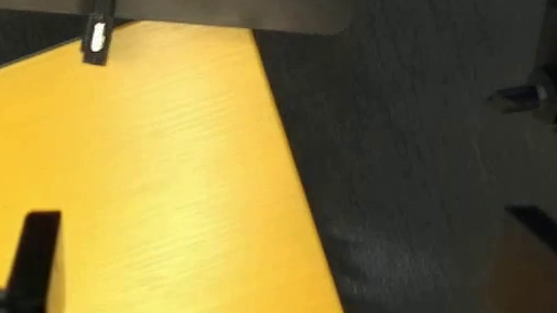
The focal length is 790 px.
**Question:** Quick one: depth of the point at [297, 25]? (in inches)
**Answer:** ~23.8 in.

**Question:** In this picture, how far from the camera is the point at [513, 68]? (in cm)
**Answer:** ~147.2 cm.

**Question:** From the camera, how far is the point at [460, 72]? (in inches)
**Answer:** ~57.4 in.

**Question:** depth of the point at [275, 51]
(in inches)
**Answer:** ~54.9 in.

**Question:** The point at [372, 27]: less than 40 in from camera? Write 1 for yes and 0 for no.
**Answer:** 0

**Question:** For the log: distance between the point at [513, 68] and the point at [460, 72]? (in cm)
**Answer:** ~9.1 cm.

